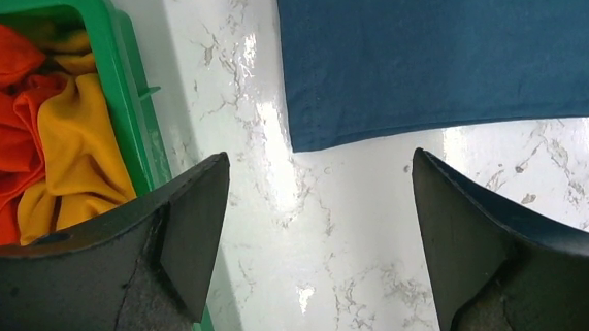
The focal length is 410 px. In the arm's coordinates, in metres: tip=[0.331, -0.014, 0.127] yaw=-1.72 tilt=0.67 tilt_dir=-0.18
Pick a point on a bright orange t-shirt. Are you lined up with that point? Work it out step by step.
Bright orange t-shirt: at (14, 99)
Going straight down, the gripper lands at: (316, 102)
Offset right in the image ≈ -0.147 m
Offset up in the image ≈ 0.014 m
Image right, in the arm's axes = (cos(yaw), sin(yaw)) = (cos(-1.72), sin(-1.72)) = (-0.149, -0.989)
Image up, in the arm's axes = (-sin(yaw), cos(yaw)) = (0.989, -0.149)
Move = offset right * image right + offset up * image up = -0.147 * (-0.149, -0.989) + 0.014 * (0.989, -0.149) = (0.036, 0.143) m
New position = tip + move = (0.331, -0.014) + (0.036, 0.143) = (0.367, 0.129) m
Distance to move = sqrt(0.036^2 + 0.143^2) = 0.147 m
Lined up (within 0.02 m)? 0.147 >= 0.02, so no
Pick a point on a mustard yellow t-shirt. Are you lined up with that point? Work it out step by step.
Mustard yellow t-shirt: at (82, 140)
Going straight down, the gripper lands at: (316, 102)
Offset right in the image ≈ -0.111 m
Offset up in the image ≈ -0.003 m
Image right, in the arm's axes = (cos(yaw), sin(yaw)) = (cos(-1.72), sin(-1.72)) = (-0.149, -0.989)
Image up, in the arm's axes = (-sin(yaw), cos(yaw)) = (0.989, -0.149)
Move = offset right * image right + offset up * image up = -0.111 * (-0.149, -0.989) + (-0.003) * (0.989, -0.149) = (0.014, 0.110) m
New position = tip + move = (0.331, -0.014) + (0.014, 0.110) = (0.345, 0.096) m
Distance to move = sqrt(0.014^2 + 0.110^2) = 0.111 m
Lined up (within 0.02 m)? 0.111 >= 0.02, so no
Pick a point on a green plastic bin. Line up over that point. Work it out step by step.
Green plastic bin: at (117, 89)
Going straight down, the gripper lands at: (316, 102)
Offset right in the image ≈ -0.096 m
Offset up in the image ≈ 0.019 m
Image right, in the arm's axes = (cos(yaw), sin(yaw)) = (cos(-1.72), sin(-1.72)) = (-0.149, -0.989)
Image up, in the arm's axes = (-sin(yaw), cos(yaw)) = (0.989, -0.149)
Move = offset right * image right + offset up * image up = -0.096 * (-0.149, -0.989) + 0.019 * (0.989, -0.149) = (0.033, 0.092) m
New position = tip + move = (0.331, -0.014) + (0.033, 0.092) = (0.364, 0.078) m
Distance to move = sqrt(0.033^2 + 0.092^2) = 0.098 m
Already lined up (within 0.02 m)? 0.098 >= 0.02, so no
